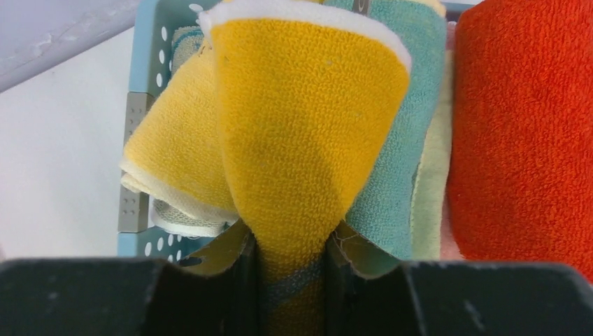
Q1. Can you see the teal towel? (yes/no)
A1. yes

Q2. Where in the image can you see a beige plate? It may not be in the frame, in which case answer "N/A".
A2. N/A

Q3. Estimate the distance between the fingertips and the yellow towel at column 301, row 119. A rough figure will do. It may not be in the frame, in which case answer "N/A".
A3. around 7 centimetres

